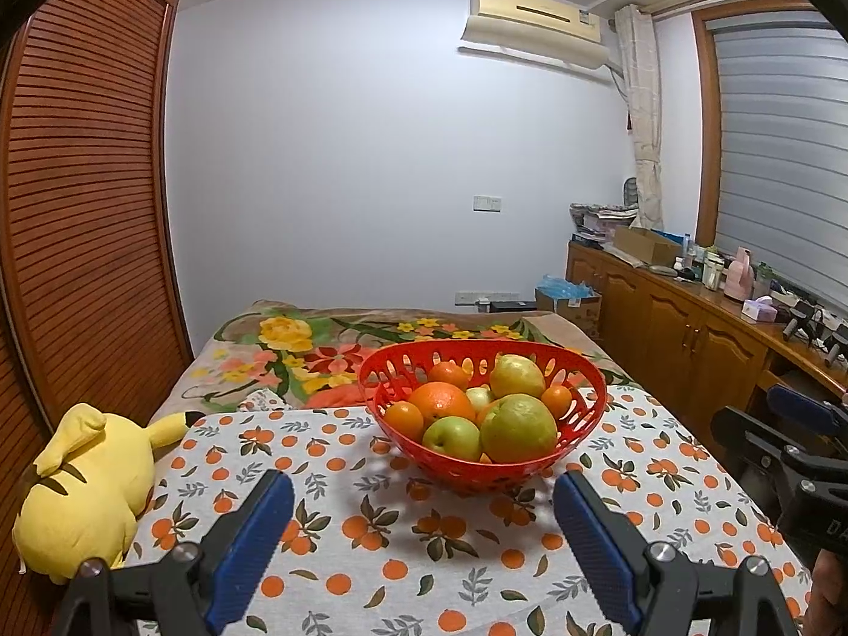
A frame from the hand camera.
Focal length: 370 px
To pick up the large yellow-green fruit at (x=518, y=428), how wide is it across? The true width of the large yellow-green fruit at (x=518, y=428) is 6.3 centimeters.
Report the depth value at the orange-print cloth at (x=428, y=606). The estimated depth of the orange-print cloth at (x=428, y=606) from the camera is 24.9 centimeters.
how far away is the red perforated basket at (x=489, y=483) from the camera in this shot The estimated depth of the red perforated basket at (x=489, y=483) from the camera is 31.0 centimeters.
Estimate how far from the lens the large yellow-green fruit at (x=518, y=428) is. The camera is separated from the large yellow-green fruit at (x=518, y=428) by 28.5 centimeters.
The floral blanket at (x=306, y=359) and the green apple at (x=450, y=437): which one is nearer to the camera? Of the floral blanket at (x=306, y=359) and the green apple at (x=450, y=437), the shallower in depth is the green apple.
